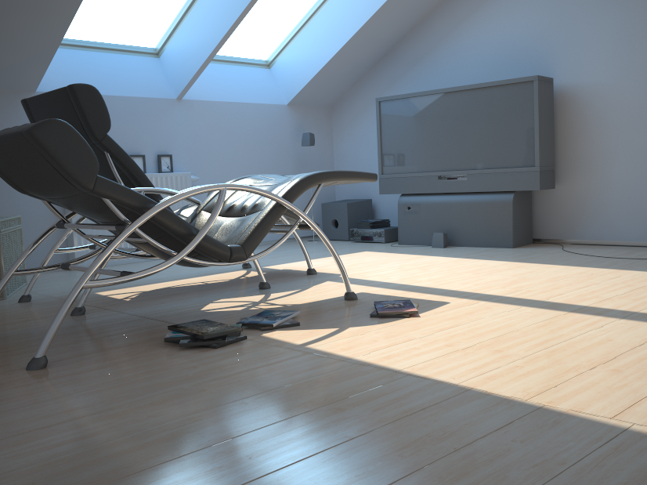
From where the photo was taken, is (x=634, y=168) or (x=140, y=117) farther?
(x=140, y=117)

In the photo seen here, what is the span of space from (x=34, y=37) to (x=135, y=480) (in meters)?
4.47

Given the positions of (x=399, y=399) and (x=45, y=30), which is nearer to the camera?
(x=399, y=399)

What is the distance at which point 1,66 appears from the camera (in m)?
5.33

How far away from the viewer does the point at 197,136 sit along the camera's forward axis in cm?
685

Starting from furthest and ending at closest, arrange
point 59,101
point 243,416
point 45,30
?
1. point 45,30
2. point 59,101
3. point 243,416

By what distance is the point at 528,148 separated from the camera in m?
5.86

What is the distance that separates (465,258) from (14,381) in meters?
3.68

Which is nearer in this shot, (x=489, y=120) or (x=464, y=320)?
(x=464, y=320)

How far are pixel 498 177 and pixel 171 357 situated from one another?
160 inches

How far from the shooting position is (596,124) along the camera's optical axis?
19.1ft

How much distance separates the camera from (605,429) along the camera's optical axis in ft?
5.74

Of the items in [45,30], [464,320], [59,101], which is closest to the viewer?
[464,320]

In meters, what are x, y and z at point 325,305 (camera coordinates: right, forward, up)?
(0.01, 3.70, -0.33)

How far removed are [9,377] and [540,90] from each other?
4.72m

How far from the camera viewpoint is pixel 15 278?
4870 mm

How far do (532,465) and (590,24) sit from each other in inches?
202

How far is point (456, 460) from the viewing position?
5.29 feet

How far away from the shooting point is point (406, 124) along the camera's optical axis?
6.65m

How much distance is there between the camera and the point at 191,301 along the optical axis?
4047mm

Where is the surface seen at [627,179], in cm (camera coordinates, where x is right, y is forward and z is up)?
(250, 568, 51)

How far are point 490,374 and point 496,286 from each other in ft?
6.01

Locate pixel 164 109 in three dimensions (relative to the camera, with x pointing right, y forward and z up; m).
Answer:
(-1.50, 6.59, 1.26)
